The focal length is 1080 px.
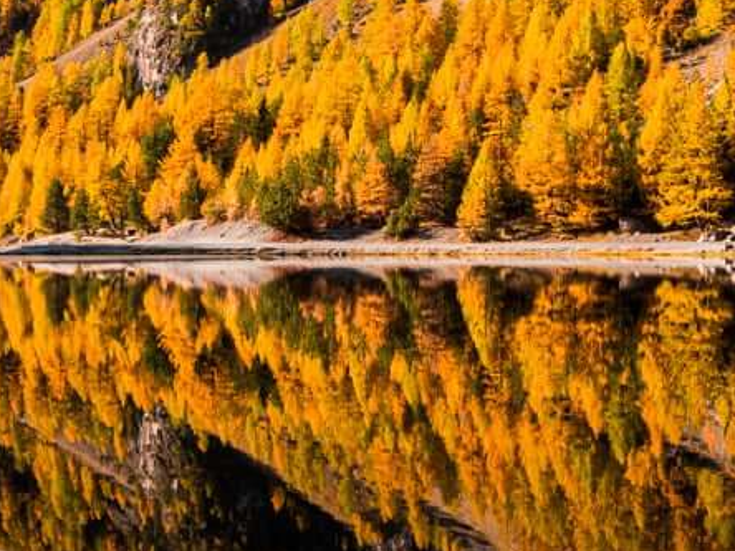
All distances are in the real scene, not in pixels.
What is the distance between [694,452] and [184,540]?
354 inches

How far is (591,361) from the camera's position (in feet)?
99.3

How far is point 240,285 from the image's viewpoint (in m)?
73.0

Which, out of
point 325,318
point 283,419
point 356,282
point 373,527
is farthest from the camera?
point 356,282

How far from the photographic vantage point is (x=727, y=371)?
27.3 meters

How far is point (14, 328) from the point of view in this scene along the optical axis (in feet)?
163

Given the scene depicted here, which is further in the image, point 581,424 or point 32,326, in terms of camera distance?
point 32,326

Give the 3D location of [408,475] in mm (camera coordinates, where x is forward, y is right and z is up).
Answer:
(19127, 752, -3525)

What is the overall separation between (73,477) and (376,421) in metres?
6.32

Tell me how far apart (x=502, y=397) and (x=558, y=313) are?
65.7 ft

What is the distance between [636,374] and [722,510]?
12118 mm

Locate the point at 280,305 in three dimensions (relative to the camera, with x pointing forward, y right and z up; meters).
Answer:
(55.21, -4.28, -1.49)

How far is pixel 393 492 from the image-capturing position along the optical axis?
18.3 metres

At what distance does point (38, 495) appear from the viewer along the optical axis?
70.1 feet

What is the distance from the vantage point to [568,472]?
1815 centimetres

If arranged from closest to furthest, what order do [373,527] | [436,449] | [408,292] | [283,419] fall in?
[373,527], [436,449], [283,419], [408,292]

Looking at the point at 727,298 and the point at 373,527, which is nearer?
the point at 373,527

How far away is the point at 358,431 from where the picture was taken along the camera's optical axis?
76.2 ft

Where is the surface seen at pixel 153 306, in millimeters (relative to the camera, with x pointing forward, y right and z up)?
(58097, -11151, -1632)

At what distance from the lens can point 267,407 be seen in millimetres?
26874

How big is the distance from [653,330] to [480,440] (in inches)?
718

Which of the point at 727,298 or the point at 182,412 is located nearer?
the point at 182,412

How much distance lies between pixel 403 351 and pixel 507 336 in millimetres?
4517
